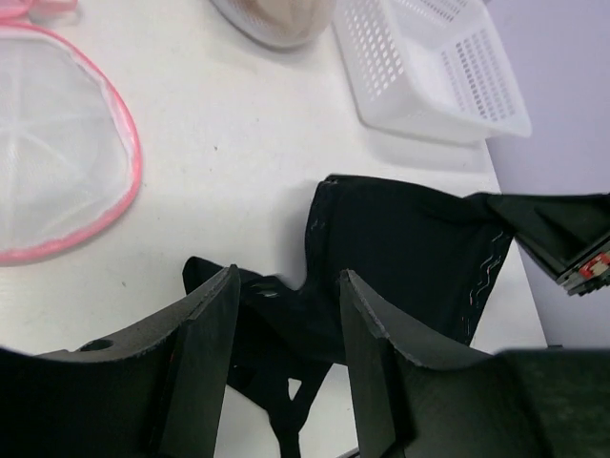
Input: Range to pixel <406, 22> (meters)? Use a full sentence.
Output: The camera is separated from pixel <406, 22> by 0.612 m.
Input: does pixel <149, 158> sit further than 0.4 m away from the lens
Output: nope
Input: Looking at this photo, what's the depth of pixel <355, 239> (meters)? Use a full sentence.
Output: From the lens, pixel <355, 239> is about 0.303 m away.
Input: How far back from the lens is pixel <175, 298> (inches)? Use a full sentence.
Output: In camera coordinates, pixel <175, 298> has a depth of 10.8 in.
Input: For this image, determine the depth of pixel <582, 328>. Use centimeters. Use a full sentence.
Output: Pixel <582, 328> sits 65.6 cm from the camera.
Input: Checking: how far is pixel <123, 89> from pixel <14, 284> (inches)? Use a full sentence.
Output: Measured in 3D, the distance from pixel <123, 89> to pixel <14, 284> is 6.5 in.
